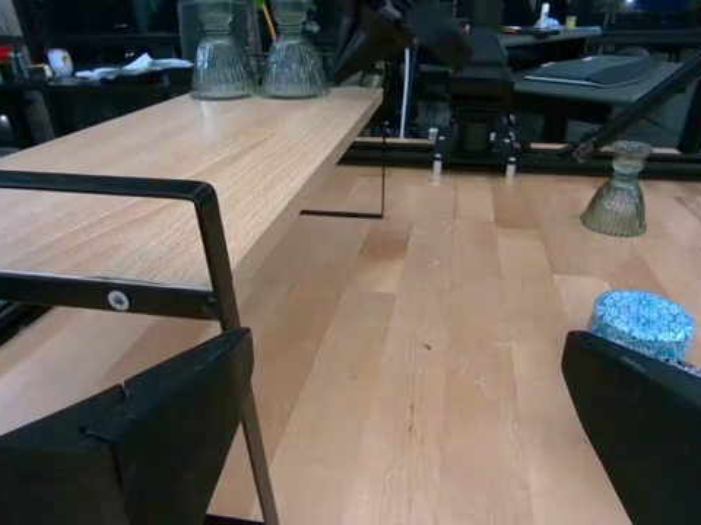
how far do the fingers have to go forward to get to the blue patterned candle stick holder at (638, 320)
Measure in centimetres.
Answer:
19.7 centimetres more.
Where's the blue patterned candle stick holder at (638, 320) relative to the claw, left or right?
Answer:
That's right.
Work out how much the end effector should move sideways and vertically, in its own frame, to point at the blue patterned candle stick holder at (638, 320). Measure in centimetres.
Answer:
It's 18.1 centimetres right and 9.0 centimetres down in the gripper's frame.
